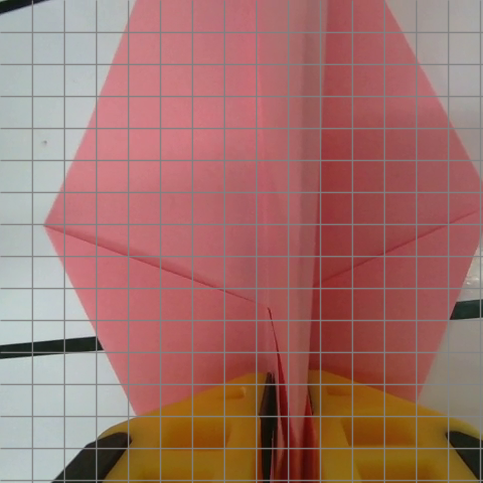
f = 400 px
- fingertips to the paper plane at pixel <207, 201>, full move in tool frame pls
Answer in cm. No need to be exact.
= 2 left; 4 up; 3 forward
